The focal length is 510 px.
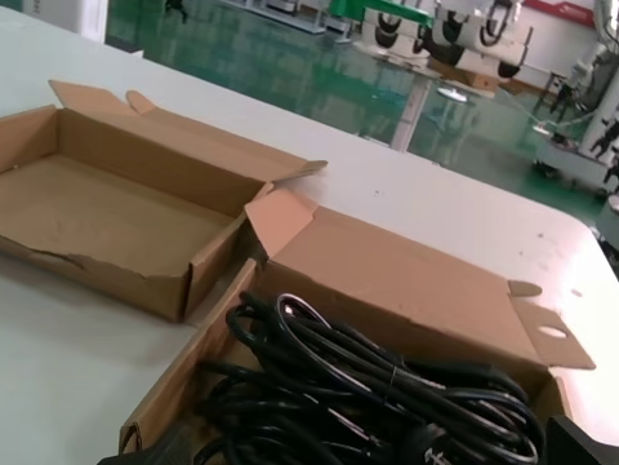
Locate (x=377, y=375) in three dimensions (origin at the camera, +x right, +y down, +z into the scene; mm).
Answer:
(38, 80, 282)

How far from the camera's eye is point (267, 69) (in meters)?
3.457

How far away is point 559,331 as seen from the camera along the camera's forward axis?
43.2 centimetres

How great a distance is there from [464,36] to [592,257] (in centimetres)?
105.7

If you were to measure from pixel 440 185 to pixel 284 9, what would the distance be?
4187 mm

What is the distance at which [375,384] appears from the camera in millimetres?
278

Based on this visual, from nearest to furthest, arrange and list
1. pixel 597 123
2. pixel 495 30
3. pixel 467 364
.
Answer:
pixel 467 364 < pixel 495 30 < pixel 597 123

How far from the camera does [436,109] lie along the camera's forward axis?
343.0 centimetres

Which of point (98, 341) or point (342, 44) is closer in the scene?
point (98, 341)

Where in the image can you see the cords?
(375, 415)

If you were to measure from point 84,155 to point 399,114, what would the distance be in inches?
111.19

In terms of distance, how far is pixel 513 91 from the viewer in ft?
13.591

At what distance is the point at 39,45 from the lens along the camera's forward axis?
828mm

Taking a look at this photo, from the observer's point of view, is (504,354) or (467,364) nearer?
(467,364)

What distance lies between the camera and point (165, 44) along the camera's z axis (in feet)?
11.054

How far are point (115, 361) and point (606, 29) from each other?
267.2 centimetres

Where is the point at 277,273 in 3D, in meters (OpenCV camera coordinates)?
(-0.024, 0.031, 0.394)

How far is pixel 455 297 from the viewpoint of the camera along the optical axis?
1.453 feet
